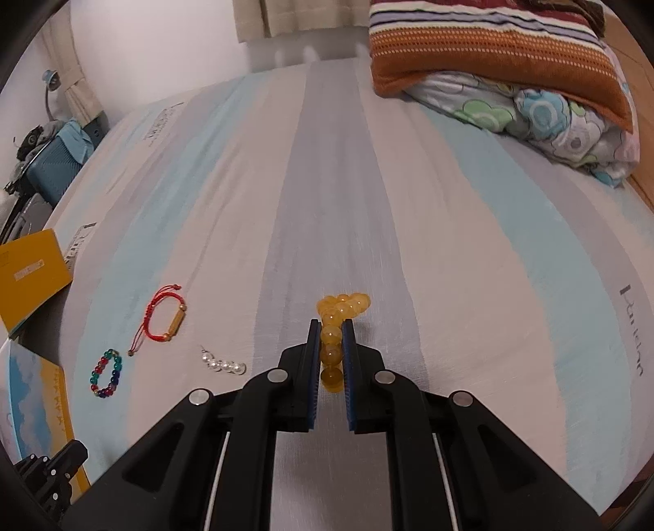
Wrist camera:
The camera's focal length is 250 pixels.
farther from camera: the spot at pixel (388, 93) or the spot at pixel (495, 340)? the spot at pixel (388, 93)
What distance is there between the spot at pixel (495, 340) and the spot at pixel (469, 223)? 15.2 cm
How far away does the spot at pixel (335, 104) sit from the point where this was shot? 51.2 cm
